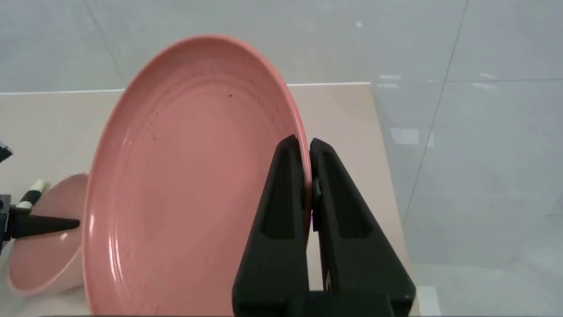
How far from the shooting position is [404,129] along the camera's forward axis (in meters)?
0.780

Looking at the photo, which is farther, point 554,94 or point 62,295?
point 554,94

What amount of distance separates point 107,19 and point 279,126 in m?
0.731

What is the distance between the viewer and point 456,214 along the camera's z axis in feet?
3.238

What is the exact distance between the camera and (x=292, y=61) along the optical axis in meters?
0.690

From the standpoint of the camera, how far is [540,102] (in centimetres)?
68.3

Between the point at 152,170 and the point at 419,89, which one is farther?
the point at 419,89

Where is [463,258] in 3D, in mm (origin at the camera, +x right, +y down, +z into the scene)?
(694, 380, 1141)

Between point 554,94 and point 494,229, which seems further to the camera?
point 494,229

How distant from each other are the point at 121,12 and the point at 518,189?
115.5cm

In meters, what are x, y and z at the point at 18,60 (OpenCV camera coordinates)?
(-0.686, -0.256, 0.784)

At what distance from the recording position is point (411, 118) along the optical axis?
0.754 m

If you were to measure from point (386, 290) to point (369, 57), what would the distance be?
67.0 cm

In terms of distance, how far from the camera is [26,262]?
370 mm

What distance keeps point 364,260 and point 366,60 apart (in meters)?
0.664

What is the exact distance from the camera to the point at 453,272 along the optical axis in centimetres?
111.1

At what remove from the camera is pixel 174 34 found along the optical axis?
0.677m

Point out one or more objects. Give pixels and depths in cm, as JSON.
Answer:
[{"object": "pink plate", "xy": [194, 174], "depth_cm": 17.0}, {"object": "pink bowl", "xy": [50, 244], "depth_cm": 39.0}]
